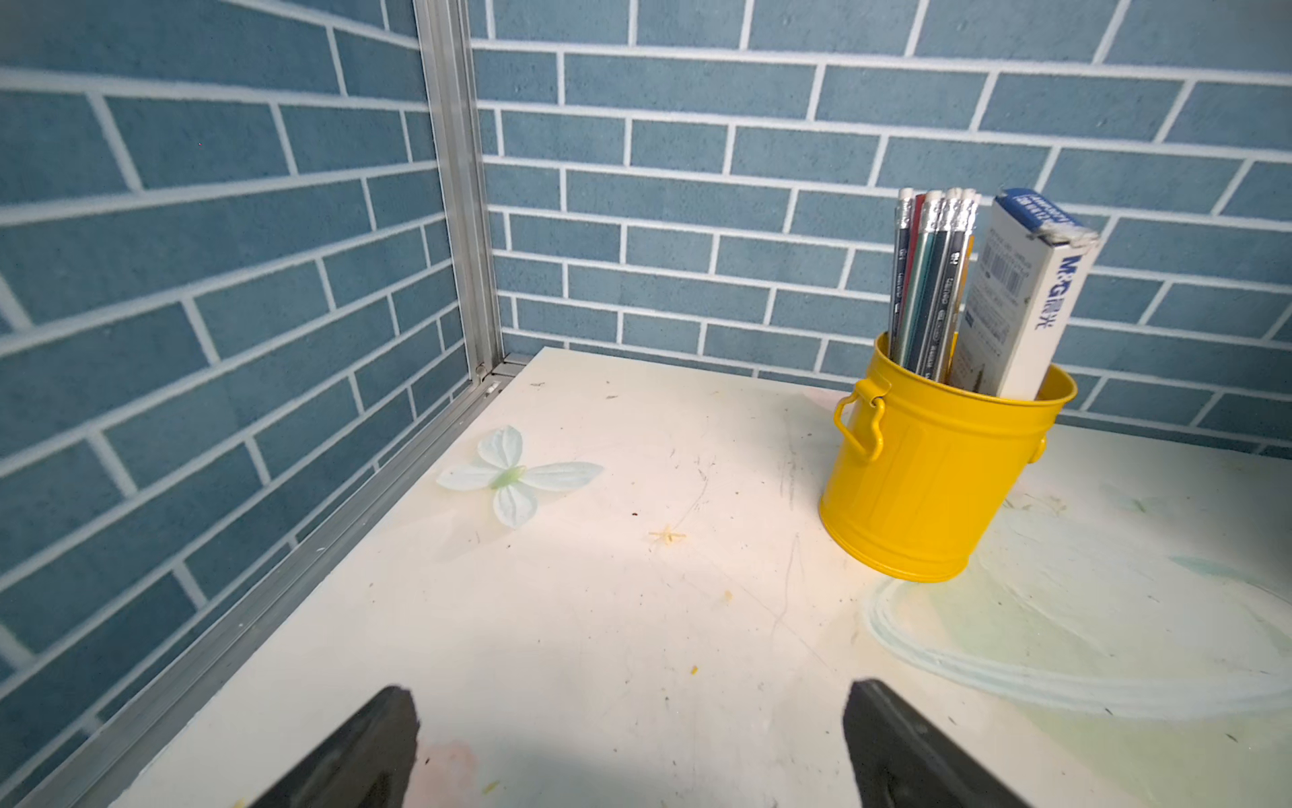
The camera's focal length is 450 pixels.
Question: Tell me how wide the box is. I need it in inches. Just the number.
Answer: 1.9

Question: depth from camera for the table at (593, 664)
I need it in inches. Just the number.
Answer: 8.7

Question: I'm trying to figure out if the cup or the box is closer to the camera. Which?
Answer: box

